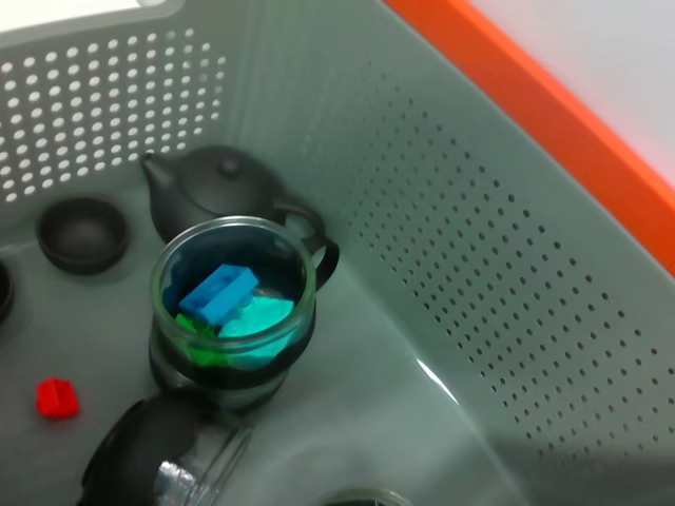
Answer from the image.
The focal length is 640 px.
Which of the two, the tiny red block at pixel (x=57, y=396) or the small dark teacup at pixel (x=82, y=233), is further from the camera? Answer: The small dark teacup
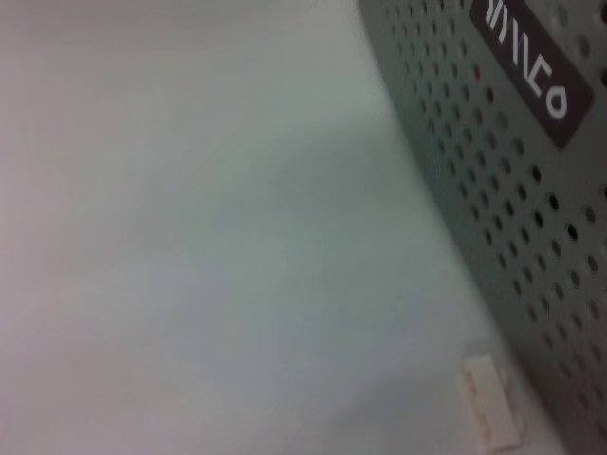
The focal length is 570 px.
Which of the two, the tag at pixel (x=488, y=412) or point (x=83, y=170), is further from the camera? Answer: Point (x=83, y=170)
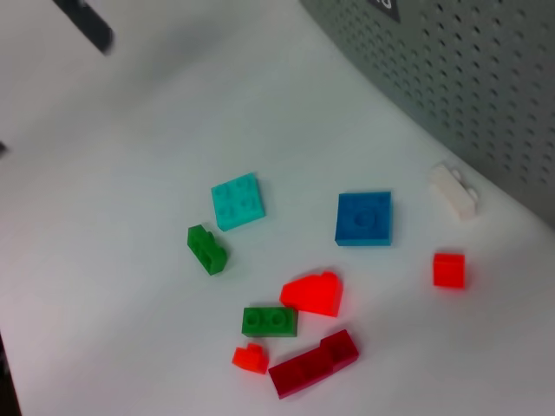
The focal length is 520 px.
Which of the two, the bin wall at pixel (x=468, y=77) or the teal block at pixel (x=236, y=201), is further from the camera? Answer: The teal block
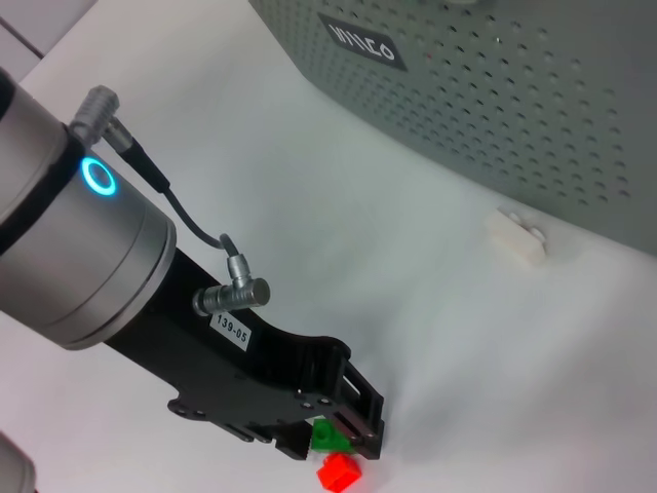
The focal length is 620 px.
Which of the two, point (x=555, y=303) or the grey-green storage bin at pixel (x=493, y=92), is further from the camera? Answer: Point (x=555, y=303)
